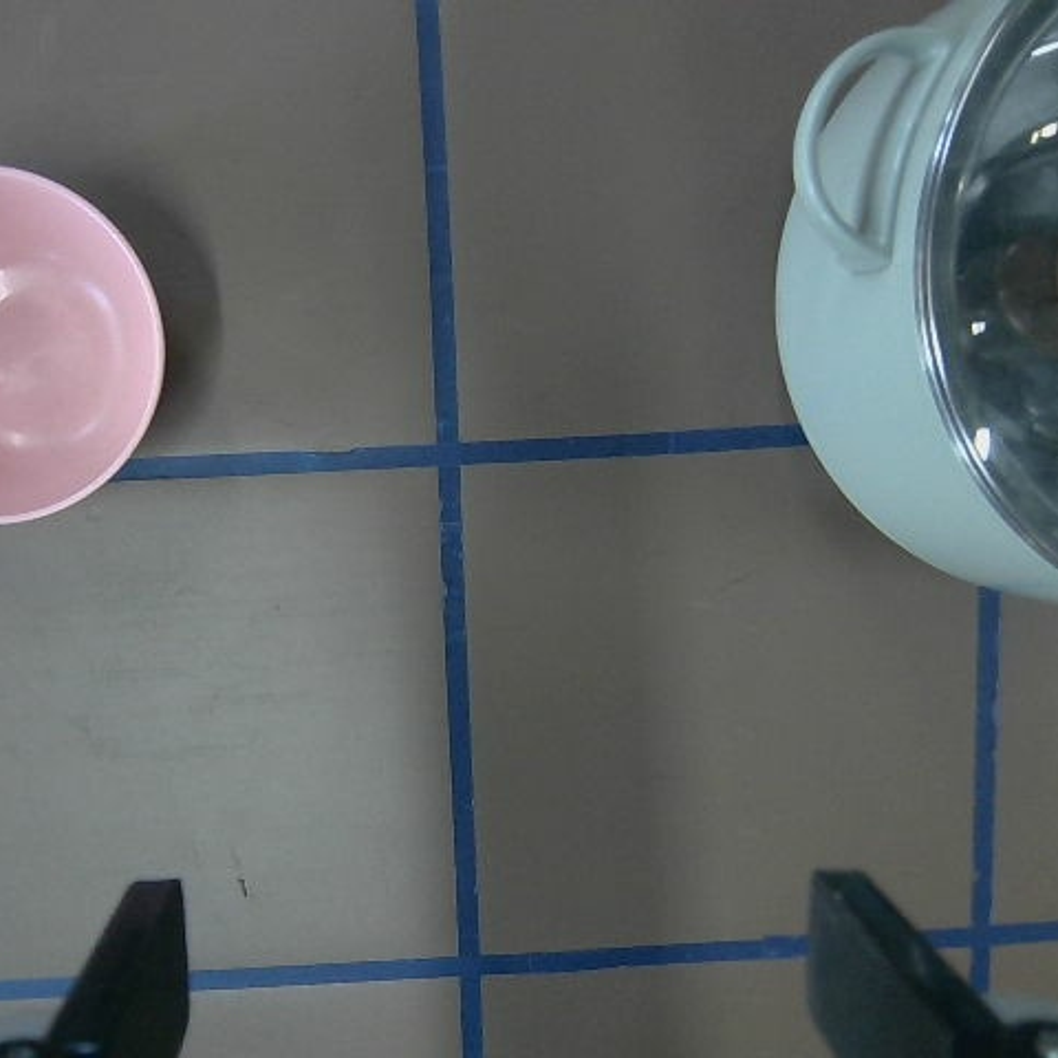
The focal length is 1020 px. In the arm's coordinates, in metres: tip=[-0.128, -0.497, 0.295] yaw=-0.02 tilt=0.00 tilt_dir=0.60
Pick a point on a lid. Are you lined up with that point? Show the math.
Lid: pixel (1012, 263)
Spot straight below the gripper: (435, 593)
Offset right in the picture ~ 0.226 m
Offset up in the picture ~ 0.136 m
Picture right, in the arm's axes = (cos(yaw), sin(yaw)) = (cos(-0.02), sin(-0.02)) = (1.000, -0.020)
Picture up, in the arm's axes = (-sin(yaw), cos(yaw)) = (0.020, 1.000)
Move = offset right * picture right + offset up * picture up = 0.226 * (1.000, -0.020) + 0.136 * (0.020, 1.000) = (0.229, 0.131) m
New position = tip + move = (-0.128, -0.497) + (0.229, 0.131) = (0.101, -0.366) m
Distance to move = sqrt(0.229**2 + 0.131**2) = 0.264 m
Lined up (within 0.02 m)? 0.264 >= 0.02, so no
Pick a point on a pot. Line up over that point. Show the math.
Pot: pixel (944, 243)
Spot straight below the gripper: (435, 593)
Offset right in the picture ~ 0.150 m
Offset up in the picture ~ 0.127 m
Picture right, in the arm's axes = (cos(yaw), sin(yaw)) = (cos(-0.02), sin(-0.02)) = (1.000, -0.020)
Picture up, in the arm's axes = (-sin(yaw), cos(yaw)) = (0.020, 1.000)
Move = offset right * picture right + offset up * picture up = 0.150 * (1.000, -0.020) + 0.127 * (0.020, 1.000) = (0.153, 0.124) m
New position = tip + move = (-0.128, -0.497) + (0.153, 0.124) = (0.025, -0.373) m
Distance to move = sqrt(0.153**2 + 0.124**2) = 0.197 m
Lined up already (within 0.02 m)? 0.197 >= 0.02, so no
